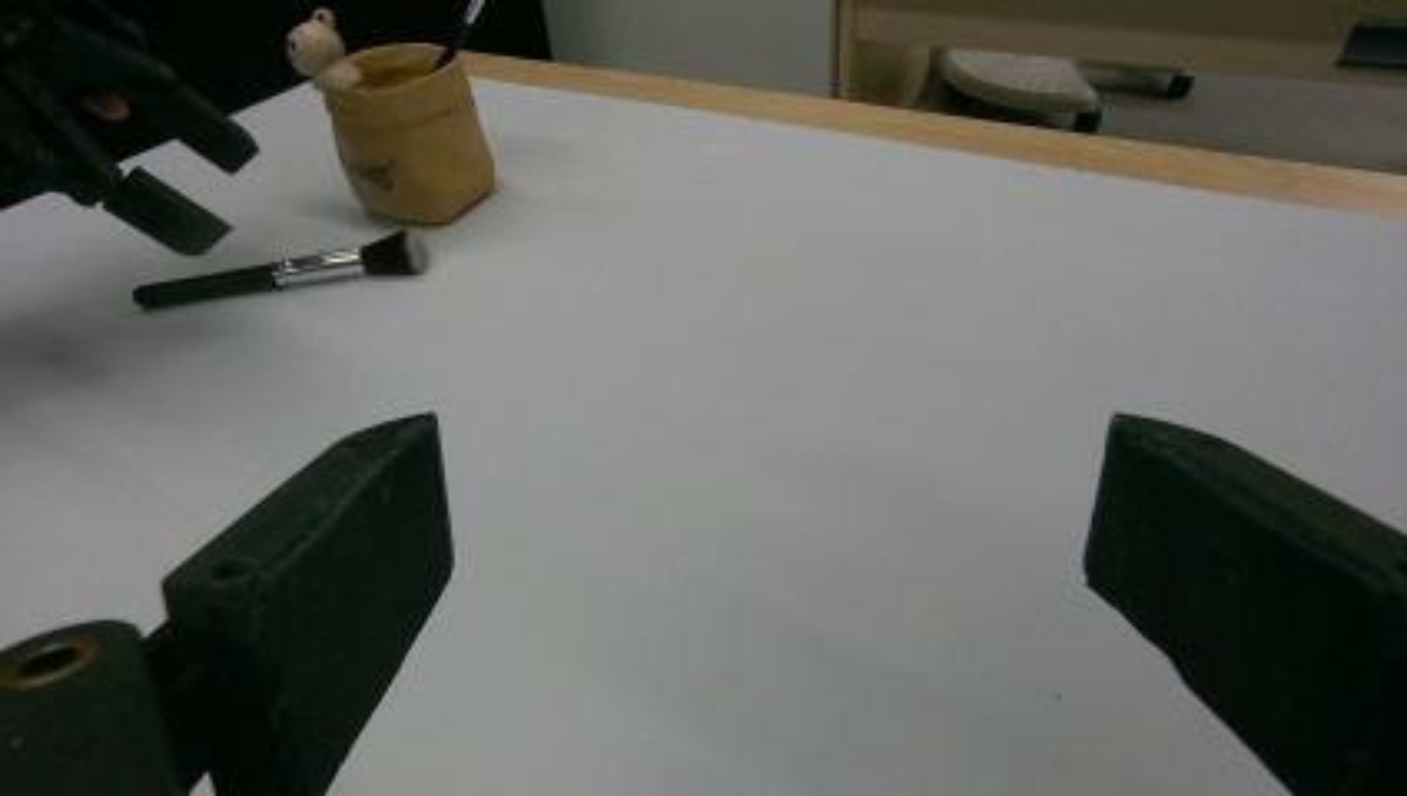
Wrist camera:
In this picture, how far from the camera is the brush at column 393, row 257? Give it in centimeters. 36.2 cm or so.
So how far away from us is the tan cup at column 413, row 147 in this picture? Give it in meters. Approximately 0.374 m.
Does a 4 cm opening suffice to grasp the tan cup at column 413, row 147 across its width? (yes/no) no
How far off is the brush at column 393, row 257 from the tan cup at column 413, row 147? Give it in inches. Around 2.4 in, point to point.
